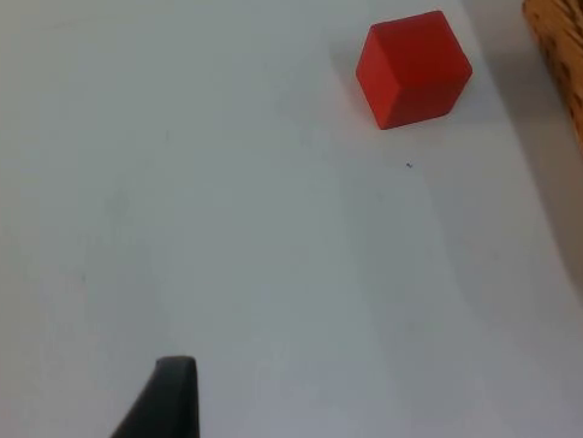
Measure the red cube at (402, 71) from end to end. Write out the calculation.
Actual size ≈ 6.7 cm
Edges: (360, 82), (465, 56)
Size in the image = sqrt((465 - 360)^2 + (82 - 56)^2) = 108 px
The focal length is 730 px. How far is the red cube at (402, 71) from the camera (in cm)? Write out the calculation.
Depth = focal length * actual size / size in the image = 730 * 6.7 / 108 = 45.3 cm
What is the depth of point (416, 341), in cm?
41.3
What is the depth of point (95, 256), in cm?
42.9
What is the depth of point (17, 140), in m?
0.46
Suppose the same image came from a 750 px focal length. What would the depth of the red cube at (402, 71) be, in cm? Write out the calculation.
Depth = focal length * actual size / size in the image = 750 * 6.7 / 108 = 46.5 cm
